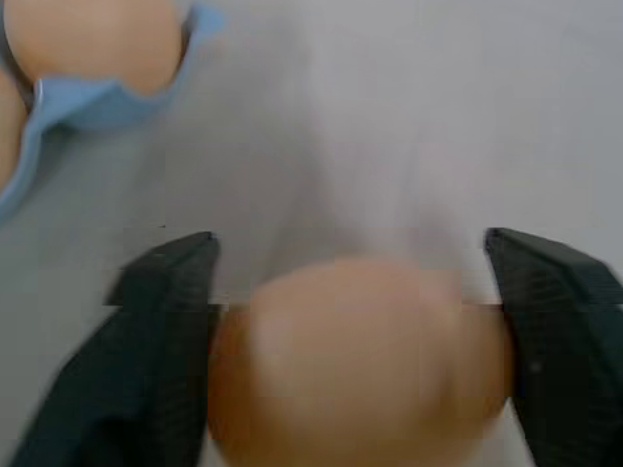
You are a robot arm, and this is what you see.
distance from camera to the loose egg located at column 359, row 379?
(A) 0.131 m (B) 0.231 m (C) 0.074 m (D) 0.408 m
C
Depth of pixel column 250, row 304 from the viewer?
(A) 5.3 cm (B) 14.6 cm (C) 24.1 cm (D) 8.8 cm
D
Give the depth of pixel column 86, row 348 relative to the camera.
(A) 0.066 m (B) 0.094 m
A
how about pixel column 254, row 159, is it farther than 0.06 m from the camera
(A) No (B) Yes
B
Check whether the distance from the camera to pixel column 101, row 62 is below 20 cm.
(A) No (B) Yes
B
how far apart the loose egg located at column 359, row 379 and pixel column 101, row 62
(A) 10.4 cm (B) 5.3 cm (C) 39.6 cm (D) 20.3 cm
A
